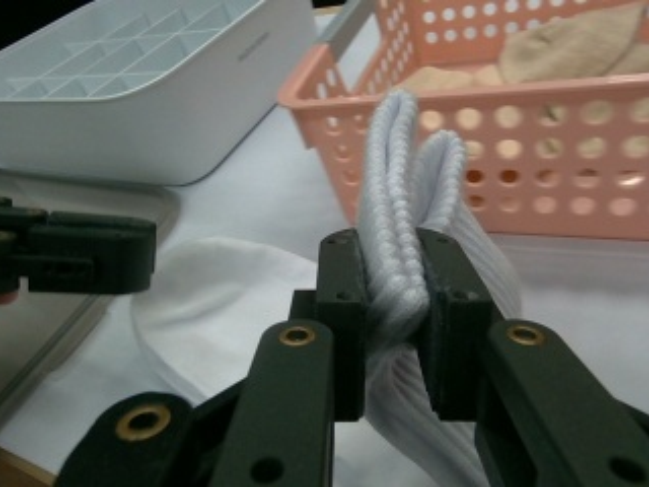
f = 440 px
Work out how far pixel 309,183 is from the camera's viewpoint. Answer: Estimated at 29.1cm.
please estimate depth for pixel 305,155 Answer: Depth: 31.6cm.
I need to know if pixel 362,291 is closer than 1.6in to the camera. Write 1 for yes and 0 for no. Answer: 0
